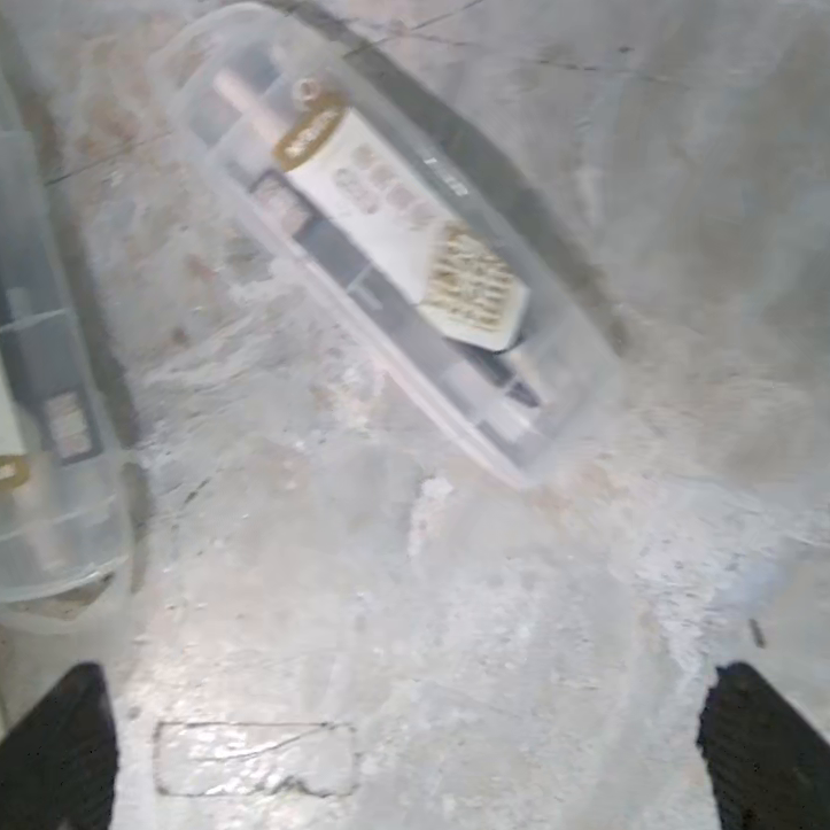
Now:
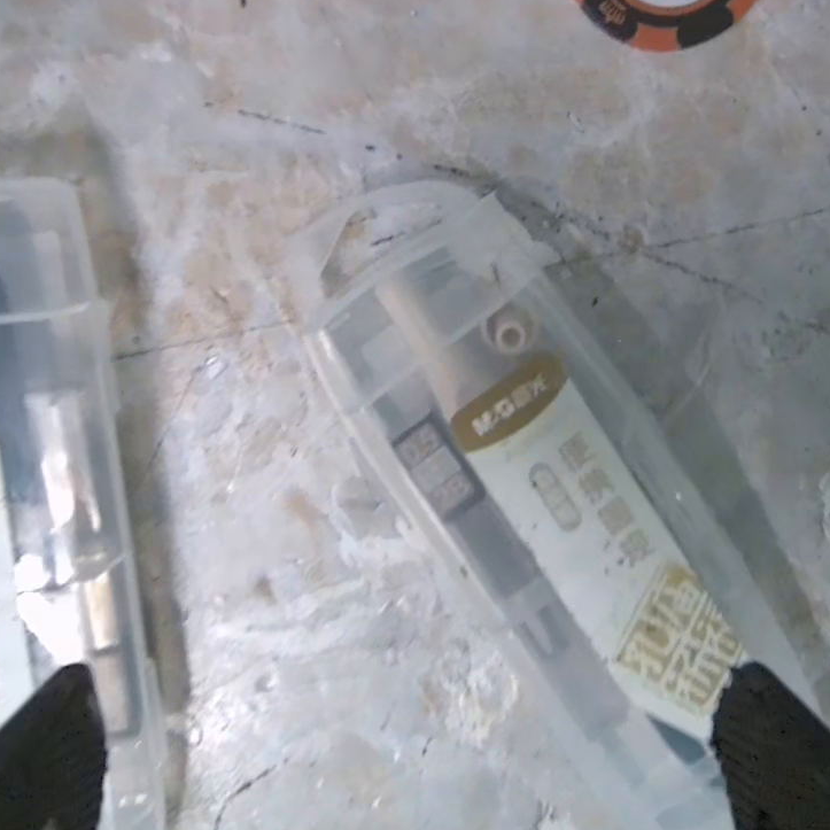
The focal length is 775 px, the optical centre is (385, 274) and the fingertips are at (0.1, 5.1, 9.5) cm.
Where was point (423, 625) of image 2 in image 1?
[303, 342]
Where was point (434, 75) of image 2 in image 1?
out of view
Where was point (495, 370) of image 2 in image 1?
[300, 113]
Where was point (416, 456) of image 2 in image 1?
[264, 199]
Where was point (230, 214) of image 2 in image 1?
[111, 65]
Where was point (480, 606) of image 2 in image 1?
[333, 303]
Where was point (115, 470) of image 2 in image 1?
[53, 250]
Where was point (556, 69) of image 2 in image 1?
out of view
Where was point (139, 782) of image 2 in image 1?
[104, 491]
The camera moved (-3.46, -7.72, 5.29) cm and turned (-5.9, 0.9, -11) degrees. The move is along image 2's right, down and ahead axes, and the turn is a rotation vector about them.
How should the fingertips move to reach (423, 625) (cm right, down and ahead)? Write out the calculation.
In image 1: (303, 342)
Lens distortion: small
Without the rotation = (303, 342) rotated by (5.9, -0.9, 11) degrees = (287, 245)
Shift in y = 245 − 625 = -380 px
Pixels from centre = 245 − 274 = -29 px
Depth = (focal length × move down − pixels from centre × move ahead) / shift = (775 × (-7.72) − (-29) × 5.29) / (-380) = (-5983 − (-153.41)) / (-380) = -5829.59 / (-380) = 15.3 cm
Right of the camera ≈ 0.7 cm
Down from the camera ≈ 6.5 cm
Offset = (right, down, depth) − fingertips = (0.7, 6.5, 15.3) − (0.1, 5.1, 9.5) = (0.6, 1.4, 5.8) cm
Between the fingers? no
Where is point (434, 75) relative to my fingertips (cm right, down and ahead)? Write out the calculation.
In image 1: out of view, so can't triangulate
Depth ≈ 14.9 cm
Right of the camera ≈ 0.9 cm
Down from the camera ≈ -3.6 cm
Offset = (right, down, depth) − fingertips = (0.9, -3.6, 14.9) − (0.1, 5.1, 9.5) = (0.8, -8.7, 5.4) cm
Between the fingers? no
